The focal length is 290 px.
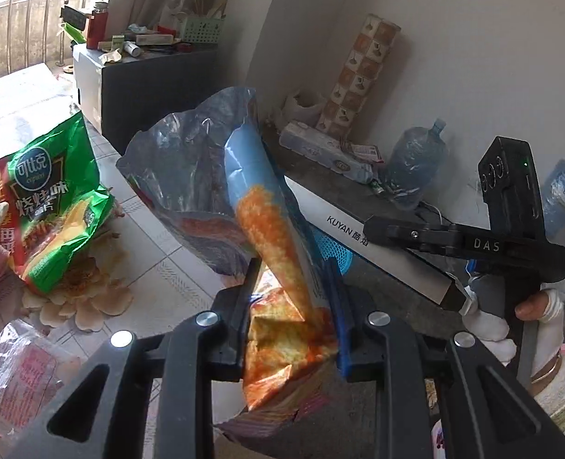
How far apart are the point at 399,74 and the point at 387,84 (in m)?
0.097

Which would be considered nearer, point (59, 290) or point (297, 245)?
point (297, 245)

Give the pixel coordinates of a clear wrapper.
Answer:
[20, 379]

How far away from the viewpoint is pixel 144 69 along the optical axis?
79.4cm

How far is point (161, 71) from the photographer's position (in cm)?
86.4

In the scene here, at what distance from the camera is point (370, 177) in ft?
4.598

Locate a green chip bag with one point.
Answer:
(46, 198)

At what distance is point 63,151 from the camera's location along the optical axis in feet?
0.851

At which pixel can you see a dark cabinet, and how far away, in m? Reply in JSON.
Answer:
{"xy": [155, 92], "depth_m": 0.916}

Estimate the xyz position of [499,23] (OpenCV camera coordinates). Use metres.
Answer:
(1.123, -1.021, 0.841)

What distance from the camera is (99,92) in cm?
72.5

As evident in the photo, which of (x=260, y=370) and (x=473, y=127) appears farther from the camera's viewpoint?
(x=473, y=127)

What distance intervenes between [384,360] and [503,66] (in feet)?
5.470

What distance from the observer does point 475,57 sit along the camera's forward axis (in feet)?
3.360

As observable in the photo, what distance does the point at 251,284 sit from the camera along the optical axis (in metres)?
0.104

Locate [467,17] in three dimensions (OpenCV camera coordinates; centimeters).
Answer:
(96.1, -106.5, 92.4)

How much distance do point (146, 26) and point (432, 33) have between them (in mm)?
1431

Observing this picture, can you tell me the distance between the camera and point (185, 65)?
93.9 cm

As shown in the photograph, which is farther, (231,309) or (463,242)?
(463,242)

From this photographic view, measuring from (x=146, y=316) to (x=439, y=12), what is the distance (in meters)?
1.703

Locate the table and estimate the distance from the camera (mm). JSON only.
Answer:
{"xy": [181, 268], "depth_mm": 272}
